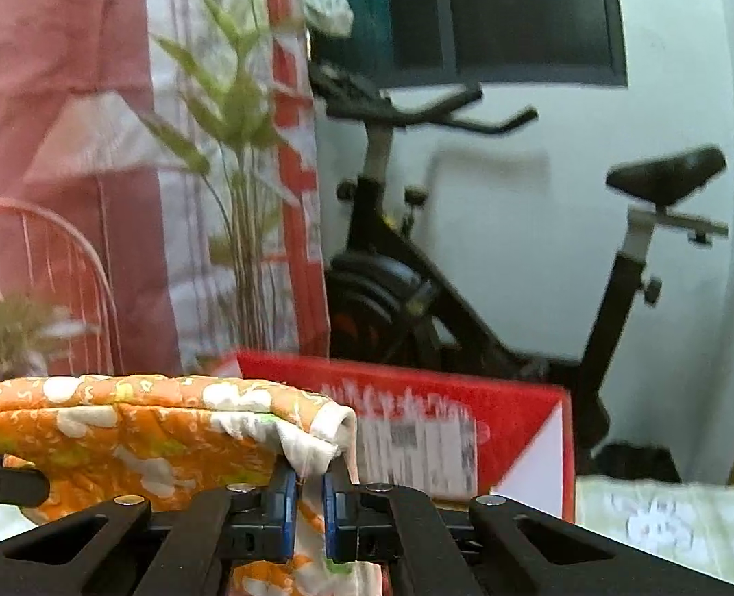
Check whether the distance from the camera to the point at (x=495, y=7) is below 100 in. yes
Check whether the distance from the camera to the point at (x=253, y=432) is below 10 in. yes
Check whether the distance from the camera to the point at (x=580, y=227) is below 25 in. no
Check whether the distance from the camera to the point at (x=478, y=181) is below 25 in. no
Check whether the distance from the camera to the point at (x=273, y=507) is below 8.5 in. yes
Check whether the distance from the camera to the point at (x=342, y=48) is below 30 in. no
